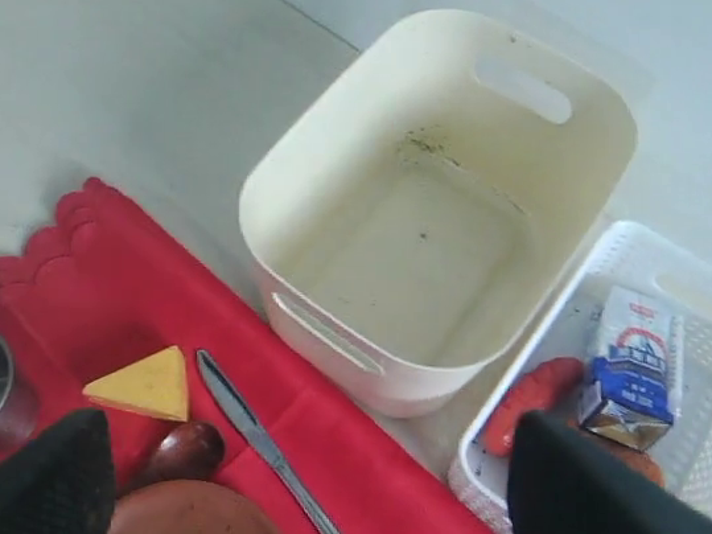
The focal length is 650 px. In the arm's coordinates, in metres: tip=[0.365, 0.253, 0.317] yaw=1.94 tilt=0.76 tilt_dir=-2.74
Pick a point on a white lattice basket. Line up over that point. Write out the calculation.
White lattice basket: pixel (680, 288)
Going straight down, the gripper lands at: (316, 528)
Offset right in the picture ≈ 0.250 m
Offset up in the picture ≈ 0.154 m
Picture right, in the arm's axes = (cos(yaw), sin(yaw)) = (cos(1.94), sin(1.94)) = (-0.361, 0.933)
Picture up, in the arm's axes = (-sin(yaw), cos(yaw)) = (-0.933, -0.361)
Move = offset right × picture right + offset up × picture up = 0.250 × (-0.361, 0.933) + 0.154 × (-0.933, -0.361) = (-0.234, 0.178) m
Goal = tip + move = (0.365, 0.253) + (-0.234, 0.178) = (0.131, 0.431) m
Distance to move = √((-0.234)² + 0.178²) = 0.294 m
Lined up already (within 0.02 m)? 0.294 ≥ 0.02, so no
